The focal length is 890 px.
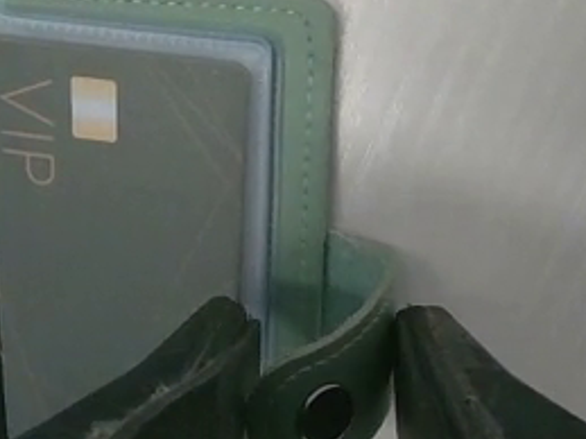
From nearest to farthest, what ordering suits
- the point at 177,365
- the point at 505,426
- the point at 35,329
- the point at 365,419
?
the point at 505,426, the point at 177,365, the point at 365,419, the point at 35,329

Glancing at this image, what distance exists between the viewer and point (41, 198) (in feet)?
0.542

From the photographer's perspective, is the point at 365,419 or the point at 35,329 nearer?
the point at 365,419

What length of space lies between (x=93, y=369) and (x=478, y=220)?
3.17 inches

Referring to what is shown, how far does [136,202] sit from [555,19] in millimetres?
80

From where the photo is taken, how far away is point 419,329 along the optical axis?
12.1 cm

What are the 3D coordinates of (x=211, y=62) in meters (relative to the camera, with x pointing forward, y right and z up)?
(0.151, -0.013, 0.027)

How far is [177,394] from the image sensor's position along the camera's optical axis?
9.5 centimetres

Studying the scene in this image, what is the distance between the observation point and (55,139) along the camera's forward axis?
161 millimetres

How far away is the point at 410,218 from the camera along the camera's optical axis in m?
0.157

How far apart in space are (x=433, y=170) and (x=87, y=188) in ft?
0.206

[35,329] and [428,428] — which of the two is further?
[35,329]

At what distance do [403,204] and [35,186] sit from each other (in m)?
0.068

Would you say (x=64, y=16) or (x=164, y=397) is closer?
(x=164, y=397)

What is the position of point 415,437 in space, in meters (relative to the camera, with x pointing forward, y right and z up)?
(0.103, 0.015, -0.026)

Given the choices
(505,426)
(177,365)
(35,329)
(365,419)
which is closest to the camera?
(505,426)

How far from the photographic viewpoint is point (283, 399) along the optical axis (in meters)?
0.128

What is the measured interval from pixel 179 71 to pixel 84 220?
34 mm

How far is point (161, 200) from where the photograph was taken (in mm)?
161

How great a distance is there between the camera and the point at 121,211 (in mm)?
163

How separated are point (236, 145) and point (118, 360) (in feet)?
0.168

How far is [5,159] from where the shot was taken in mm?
164

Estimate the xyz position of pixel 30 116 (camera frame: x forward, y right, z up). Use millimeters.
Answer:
(161, -47, 18)
